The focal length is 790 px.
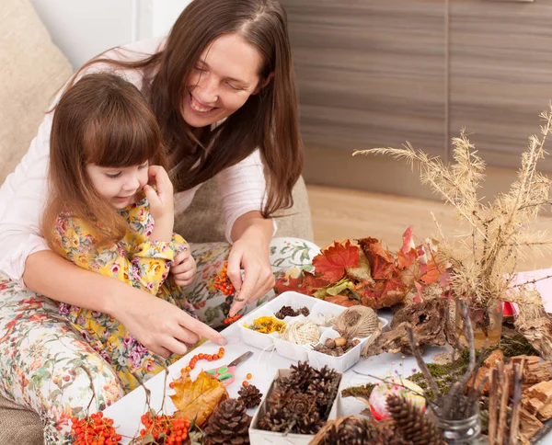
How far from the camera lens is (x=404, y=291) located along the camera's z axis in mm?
1423

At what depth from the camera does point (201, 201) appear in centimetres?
222

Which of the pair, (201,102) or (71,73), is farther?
(71,73)

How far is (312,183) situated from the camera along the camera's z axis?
12.4ft

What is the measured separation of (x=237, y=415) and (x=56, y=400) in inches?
15.4

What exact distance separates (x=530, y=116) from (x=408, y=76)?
1.71 ft

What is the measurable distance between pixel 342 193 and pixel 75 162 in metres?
2.32

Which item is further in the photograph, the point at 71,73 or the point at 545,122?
the point at 545,122

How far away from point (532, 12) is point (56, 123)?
82.8 inches

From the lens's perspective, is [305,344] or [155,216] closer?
[305,344]

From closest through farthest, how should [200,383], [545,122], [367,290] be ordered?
[200,383], [367,290], [545,122]

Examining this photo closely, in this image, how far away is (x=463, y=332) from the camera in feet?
4.13

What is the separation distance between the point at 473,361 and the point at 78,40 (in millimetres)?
1783

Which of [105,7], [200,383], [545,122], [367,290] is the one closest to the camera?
[200,383]

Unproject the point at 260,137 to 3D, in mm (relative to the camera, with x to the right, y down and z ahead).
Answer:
(-34, -190, 1768)

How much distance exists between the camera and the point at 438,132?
329cm

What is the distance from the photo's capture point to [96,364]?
52.9 inches

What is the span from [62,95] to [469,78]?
2035 mm

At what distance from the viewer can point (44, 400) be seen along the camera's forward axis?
4.33 feet

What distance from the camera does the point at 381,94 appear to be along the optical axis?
338cm

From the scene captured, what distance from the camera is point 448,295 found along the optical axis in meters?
1.36

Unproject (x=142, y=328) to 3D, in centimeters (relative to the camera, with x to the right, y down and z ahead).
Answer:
(-24, 19, 139)

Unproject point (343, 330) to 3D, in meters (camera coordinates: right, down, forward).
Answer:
(0.11, 0.18, 1.31)
